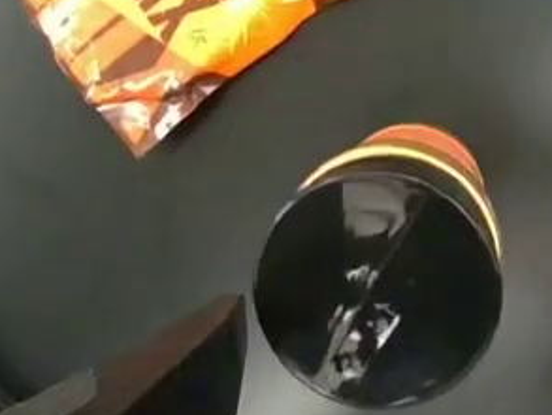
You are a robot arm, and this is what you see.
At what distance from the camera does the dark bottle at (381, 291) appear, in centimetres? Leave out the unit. 9.7
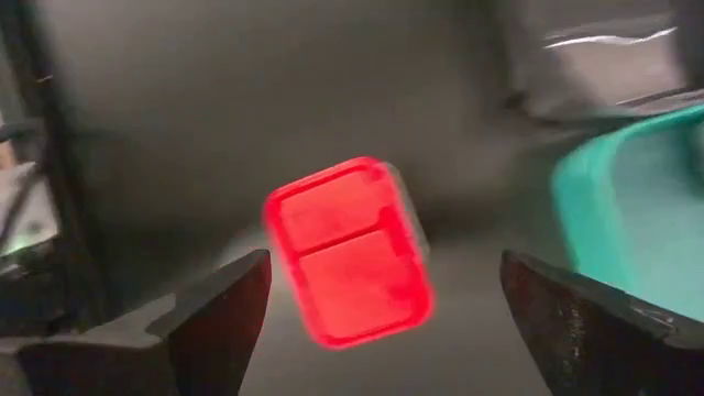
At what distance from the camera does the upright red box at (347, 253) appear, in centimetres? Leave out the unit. 13.1
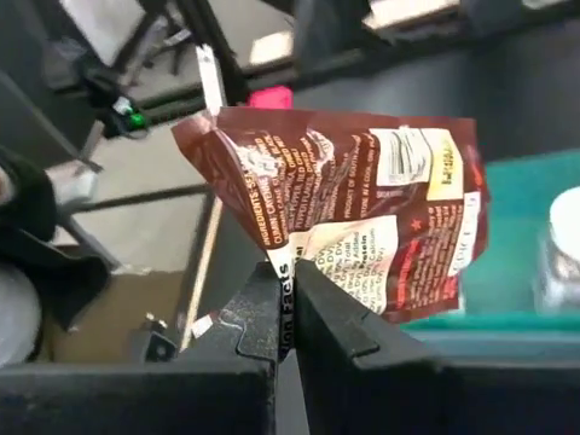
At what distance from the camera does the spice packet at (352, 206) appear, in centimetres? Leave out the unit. 11.7
